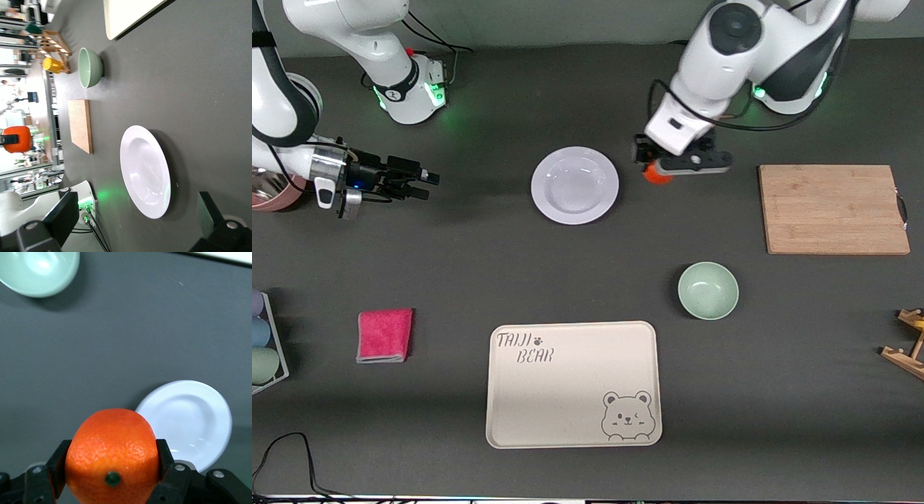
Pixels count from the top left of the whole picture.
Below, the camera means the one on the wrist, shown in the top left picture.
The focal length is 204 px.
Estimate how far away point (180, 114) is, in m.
0.395
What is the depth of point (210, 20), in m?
0.315
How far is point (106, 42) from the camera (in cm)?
64.6
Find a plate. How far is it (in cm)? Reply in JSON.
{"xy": [145, 170], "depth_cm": 51.1}
